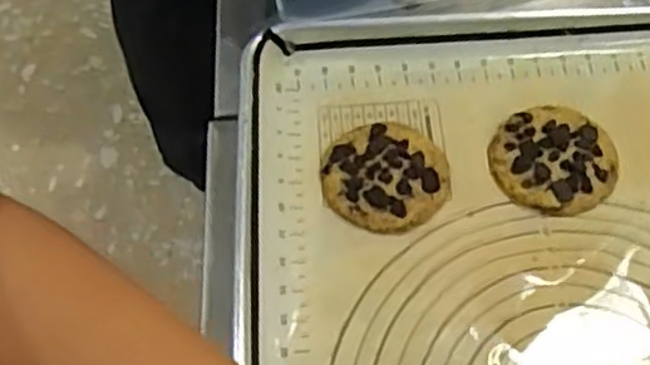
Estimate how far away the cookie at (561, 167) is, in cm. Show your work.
Edges: (487, 162), (619, 162)
Physical size ≈ 9.1 cm
Apparent size = 619 − 487 = 132 px
Focal length ≈ 810 px
Distance from the camera = focal length × physical size / apparent size = 810 × 9.1 / 132 = 55.8 cm
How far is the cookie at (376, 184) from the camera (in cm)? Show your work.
Edges: (319, 178), (450, 178)
Physical size ≈ 8.8 cm
Apparent size = 450 − 319 = 131 px
Distance from the camera = focal length × physical size / apparent size = 810 × 8.8 / 131 = 54.4 cm
